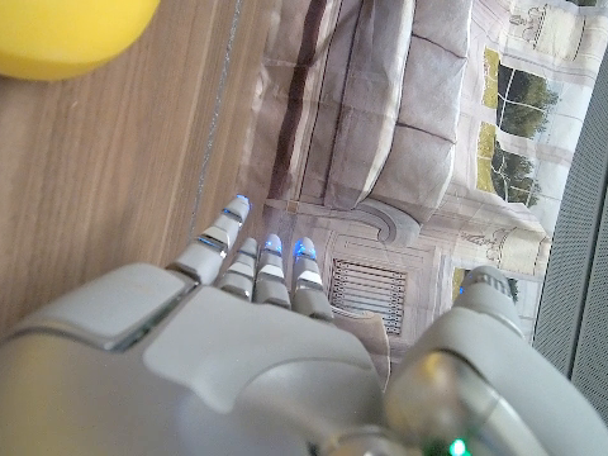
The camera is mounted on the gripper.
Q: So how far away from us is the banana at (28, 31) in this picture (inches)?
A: The camera is 3.1 in from the banana at (28, 31).
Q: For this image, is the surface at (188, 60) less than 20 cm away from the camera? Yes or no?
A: no
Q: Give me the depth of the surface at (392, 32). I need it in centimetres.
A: Close to 60.4 cm.
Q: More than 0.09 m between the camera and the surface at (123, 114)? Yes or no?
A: yes
